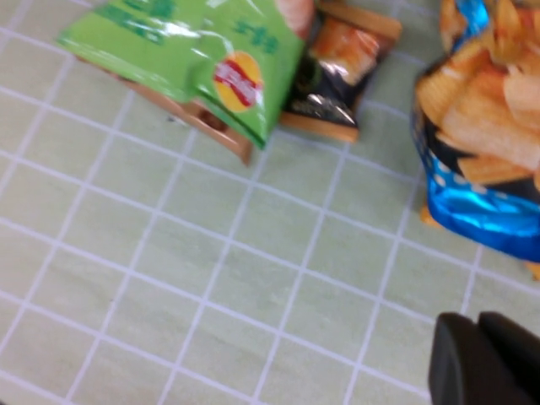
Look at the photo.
Compute the depth of the blue chip bag near column 477, row 136 in camera coordinates. (in metres) Use a full sentence.
From the look of it, the blue chip bag near column 477, row 136 is 0.261 m from the camera.

what depth is the green checked cloth near column 212, row 279 at
(in metres) Use a full sentence.
From the viewpoint of this photo, the green checked cloth near column 212, row 279 is 0.310 m away.

camera to pixel column 268, row 54 distance pls
(in metres) Use a full sentence.
In camera coordinates, pixel column 268, row 54 has a depth of 0.283 m.

camera to pixel column 536, row 180 distance pls
(in metres) Use a full sentence.
In this image, the depth of pixel column 536, row 180 is roughly 0.248 m.

Now find how far the blue chip bag near column 477, row 136 is from the green checked cloth near column 212, row 279. (in metres) Use a full sentence.
The Euclidean distance from the green checked cloth near column 212, row 279 to the blue chip bag near column 477, row 136 measures 0.168 m.

For this image, determine the depth of pixel column 354, row 334. (in metres) Use a full sentence.
Pixel column 354, row 334 has a depth from the camera of 0.302 m.

